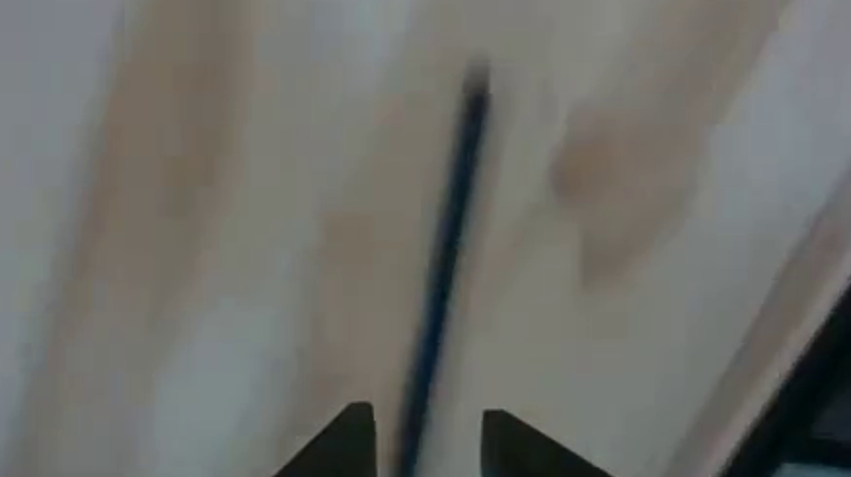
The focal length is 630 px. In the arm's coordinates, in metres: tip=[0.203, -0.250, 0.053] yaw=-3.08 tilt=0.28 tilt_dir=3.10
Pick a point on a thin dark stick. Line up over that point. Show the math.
Thin dark stick: at (437, 279)
Spot straight below the gripper: (367, 336)
Gap right in the image ≈ 0.018 m
Gap up in the image ≈ 0.012 m
Image right, in the arm's axes = (cos(yaw), sin(yaw)) = (cos(-3.08), sin(-3.08)) = (-0.998, -0.062)
Image up, in the arm's axes = (-sin(yaw), cos(yaw)) = (0.062, -0.998)
Move = gap right · image right + gap up · image up = 0.018 · (-0.998, -0.062) + 0.012 · (0.062, -0.998) = (-0.017, -0.013) m
New position = tip + move = (0.203, -0.250) + (-0.017, -0.013) = (0.186, -0.263) m
Distance to move = √((-0.017)² + (-0.013)²) = 0.021 m
Lined up before the move (within 0.02 m)? 0.021 ≥ 0.02, so no
